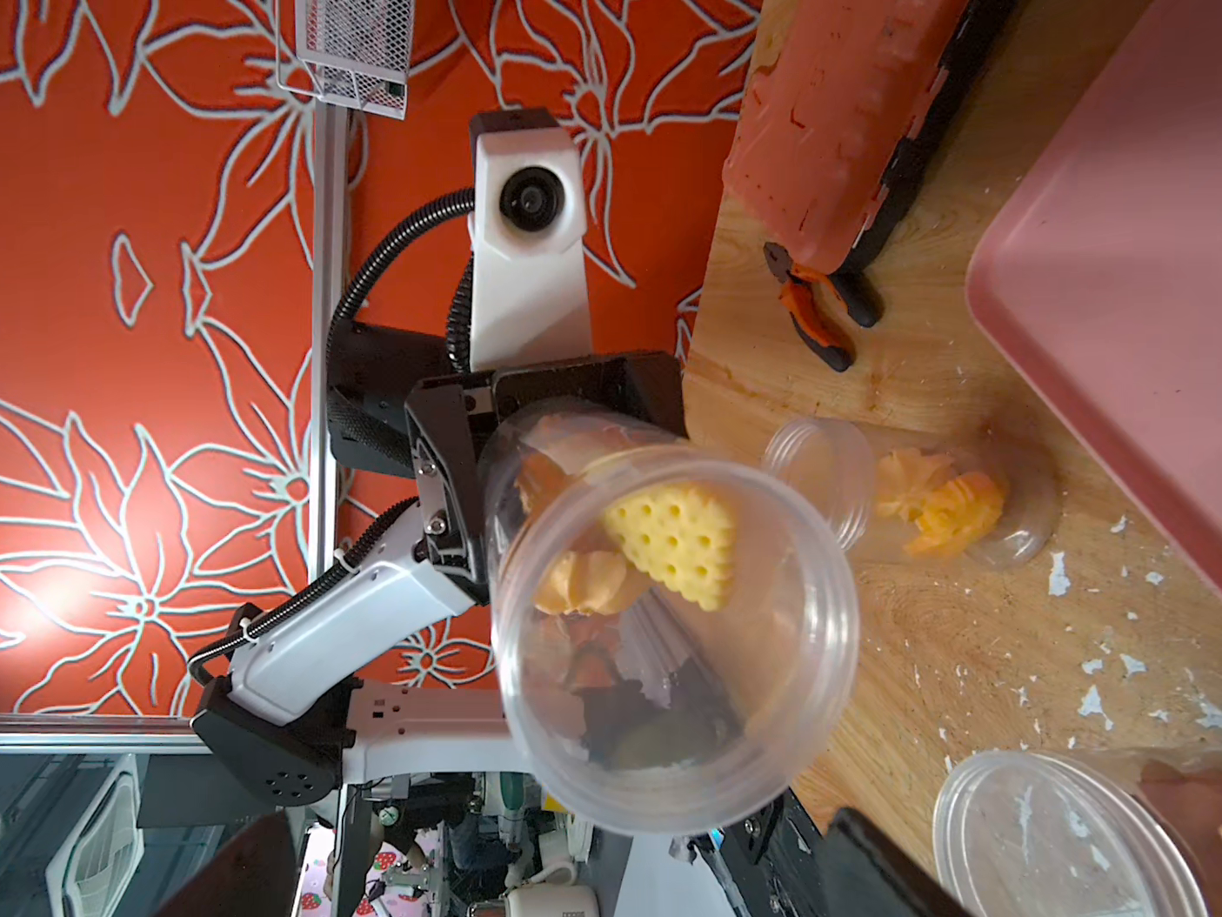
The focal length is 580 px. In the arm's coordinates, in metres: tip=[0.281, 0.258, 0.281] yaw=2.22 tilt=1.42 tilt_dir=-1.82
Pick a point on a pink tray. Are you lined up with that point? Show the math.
Pink tray: pixel (1188, 284)
Going straight down, the gripper lands at: (645, 841)
Error right in the image ≈ -0.010 m, after correcting for the viewing angle (in raw pixels, the point is right of the landing spot)
Error up in the image ≈ 0.182 m
Image right, in the arm's axes = (cos(yaw), sin(yaw)) = (cos(2.22), sin(2.22)) = (-0.605, 0.797)
Image up, in the arm's axes = (-sin(yaw), cos(yaw)) = (-0.797, -0.605)
Move = error right · image right + error up · image up = -0.010 · (-0.605, 0.797) + 0.182 · (-0.797, -0.605) = (-0.139, -0.118) m
Target = tip + move = (0.281, 0.258) + (-0.139, -0.118) = (0.142, 0.140) m
Distance to move = √((-0.139)² + (-0.118)²) = 0.182 m
Lined up (within 0.02 m)? 0.182 ≥ 0.02, so no
